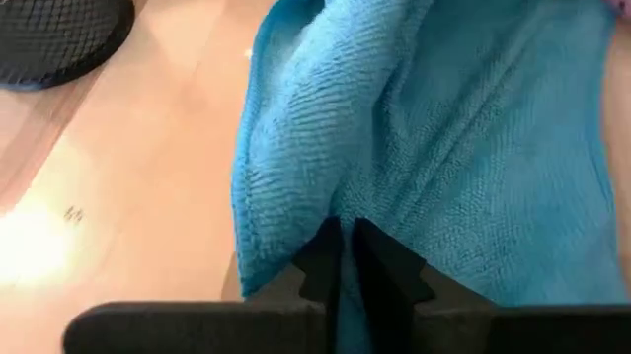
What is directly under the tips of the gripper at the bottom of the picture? The cloth
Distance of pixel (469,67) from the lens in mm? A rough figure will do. 133 mm
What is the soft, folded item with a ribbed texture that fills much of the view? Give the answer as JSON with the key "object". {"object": "cloth"}
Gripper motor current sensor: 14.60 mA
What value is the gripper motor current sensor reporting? The gripper motor current sensor reports 14.60 mA.
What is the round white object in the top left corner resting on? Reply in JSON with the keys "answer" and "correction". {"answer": "a light wooden-looking surface", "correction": "the object in the top left corner is black, not white"}
